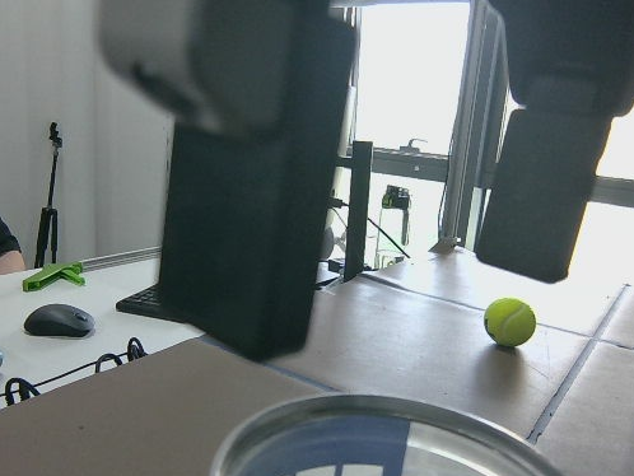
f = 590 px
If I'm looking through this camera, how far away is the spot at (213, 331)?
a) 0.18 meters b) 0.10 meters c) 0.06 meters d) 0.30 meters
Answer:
b) 0.10 meters
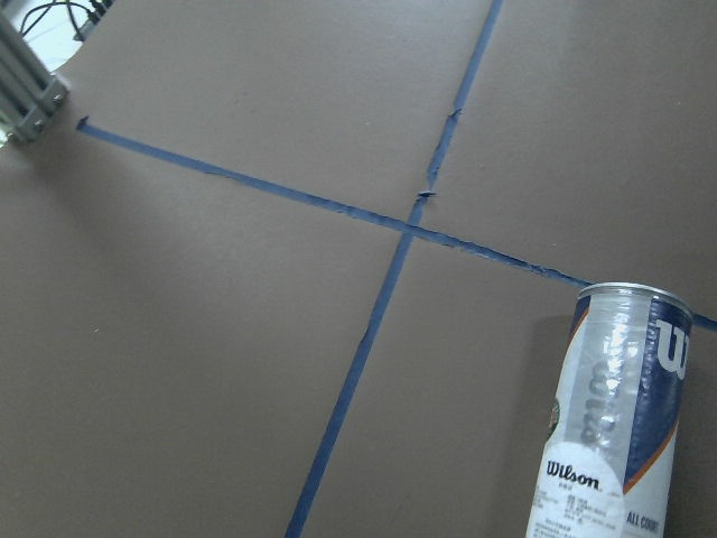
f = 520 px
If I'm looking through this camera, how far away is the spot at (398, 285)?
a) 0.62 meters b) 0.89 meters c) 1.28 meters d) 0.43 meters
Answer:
d) 0.43 meters
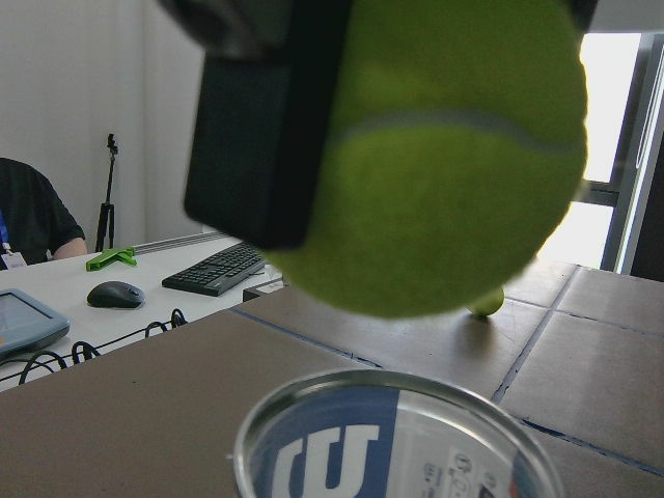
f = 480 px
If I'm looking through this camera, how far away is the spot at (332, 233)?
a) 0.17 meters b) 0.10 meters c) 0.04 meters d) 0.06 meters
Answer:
b) 0.10 meters
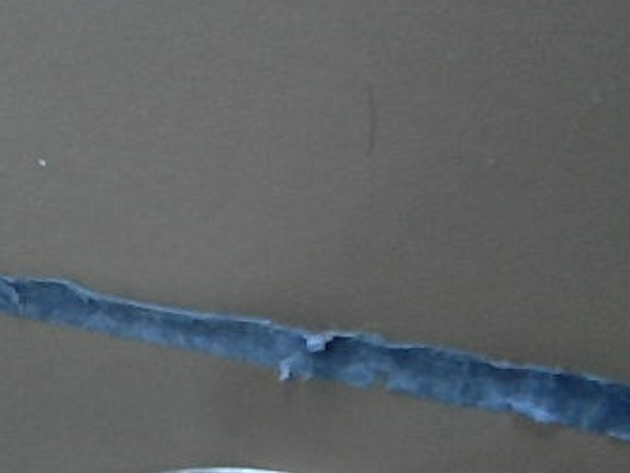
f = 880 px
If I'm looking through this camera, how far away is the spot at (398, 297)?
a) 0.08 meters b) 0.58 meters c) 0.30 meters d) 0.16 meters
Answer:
d) 0.16 meters
